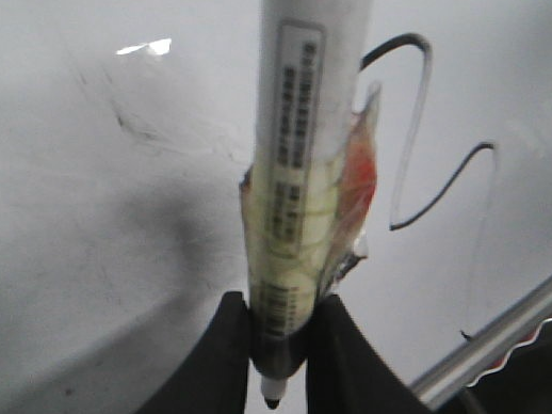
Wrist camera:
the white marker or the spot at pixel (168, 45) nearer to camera The white marker
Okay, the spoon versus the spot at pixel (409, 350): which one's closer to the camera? Not found
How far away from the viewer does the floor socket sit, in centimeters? No floor socket in view
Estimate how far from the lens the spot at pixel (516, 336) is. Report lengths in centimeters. 25.6 centimeters
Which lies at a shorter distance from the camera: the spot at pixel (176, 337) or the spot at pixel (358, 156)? The spot at pixel (358, 156)
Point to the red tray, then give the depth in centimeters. Can't see any red tray
